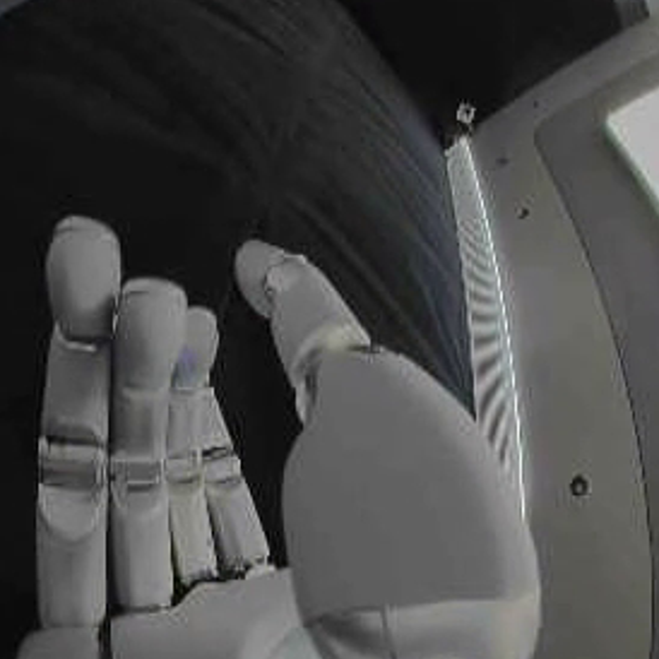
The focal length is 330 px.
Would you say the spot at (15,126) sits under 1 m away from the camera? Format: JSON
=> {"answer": true}
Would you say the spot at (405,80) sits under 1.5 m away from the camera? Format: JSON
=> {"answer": false}
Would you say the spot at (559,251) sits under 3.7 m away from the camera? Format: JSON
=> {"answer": true}
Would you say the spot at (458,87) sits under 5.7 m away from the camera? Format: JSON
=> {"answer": true}
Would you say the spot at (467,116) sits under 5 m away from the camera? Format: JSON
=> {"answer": true}
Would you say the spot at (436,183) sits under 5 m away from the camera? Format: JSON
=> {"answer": true}
